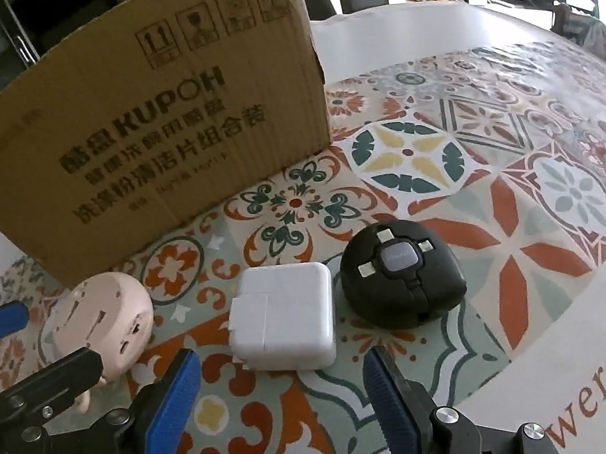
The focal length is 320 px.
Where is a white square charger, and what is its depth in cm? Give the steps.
Pixel: (284, 316)
Opposite edges: (228, 320), (334, 315)
Span in pixels = sqrt((334 - 228)**2 + (320 - 315)**2) = 106 px
True span ~ 4.4 cm
Distance from the camera = focal length * true span / span in pixels = 320 * 4.4 / 106 = 13.3 cm
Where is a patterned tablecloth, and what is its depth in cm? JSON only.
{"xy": [509, 205], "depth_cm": 15.9}
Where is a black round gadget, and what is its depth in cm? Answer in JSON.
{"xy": [403, 272], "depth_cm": 12.8}
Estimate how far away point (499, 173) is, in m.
0.173
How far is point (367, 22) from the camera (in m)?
0.402
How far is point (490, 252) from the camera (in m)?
0.147
